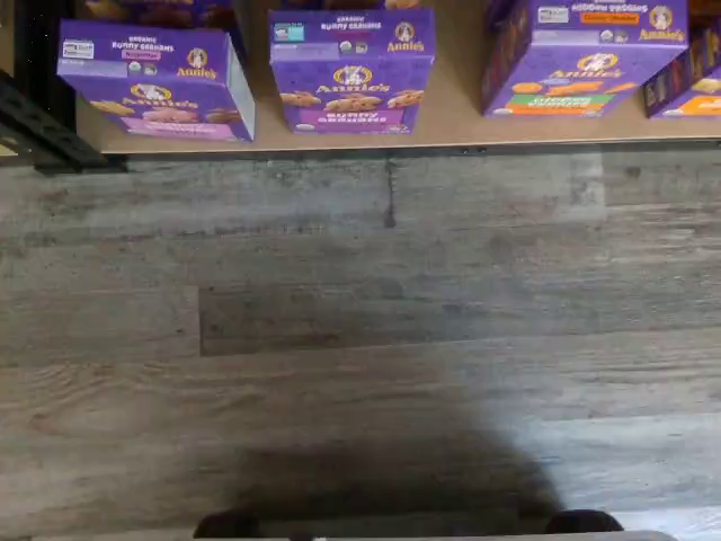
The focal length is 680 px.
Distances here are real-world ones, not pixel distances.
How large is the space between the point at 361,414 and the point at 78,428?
330mm

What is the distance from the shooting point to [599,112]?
2.464 feet

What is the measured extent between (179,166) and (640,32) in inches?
20.88

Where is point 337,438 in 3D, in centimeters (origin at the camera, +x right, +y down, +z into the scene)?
(-3.9, 18.4, 80.2)

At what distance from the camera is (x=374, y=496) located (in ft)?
2.618

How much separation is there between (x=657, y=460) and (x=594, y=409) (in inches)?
3.76

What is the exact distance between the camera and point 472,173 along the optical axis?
2.764 feet

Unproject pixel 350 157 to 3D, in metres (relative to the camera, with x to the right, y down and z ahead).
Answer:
(-0.024, -0.155, 0.839)

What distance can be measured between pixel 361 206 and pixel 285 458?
1.029 feet

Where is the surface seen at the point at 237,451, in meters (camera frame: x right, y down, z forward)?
(-0.156, 0.197, 0.799)

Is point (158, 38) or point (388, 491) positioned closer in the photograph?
point (158, 38)

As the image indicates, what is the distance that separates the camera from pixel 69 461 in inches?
31.25

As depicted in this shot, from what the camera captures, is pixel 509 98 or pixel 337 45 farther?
pixel 509 98

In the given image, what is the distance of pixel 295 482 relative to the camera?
797 millimetres

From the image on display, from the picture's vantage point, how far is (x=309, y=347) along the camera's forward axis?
0.812 meters

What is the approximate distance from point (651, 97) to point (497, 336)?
0.321 m

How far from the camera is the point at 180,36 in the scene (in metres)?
0.565

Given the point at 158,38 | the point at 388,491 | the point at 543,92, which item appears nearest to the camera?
the point at 158,38

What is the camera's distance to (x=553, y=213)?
0.841 metres

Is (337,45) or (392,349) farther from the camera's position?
(392,349)

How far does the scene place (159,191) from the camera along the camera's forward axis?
828mm

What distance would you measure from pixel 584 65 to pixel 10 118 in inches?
21.14

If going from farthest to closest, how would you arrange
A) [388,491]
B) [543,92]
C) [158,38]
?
[388,491] → [543,92] → [158,38]
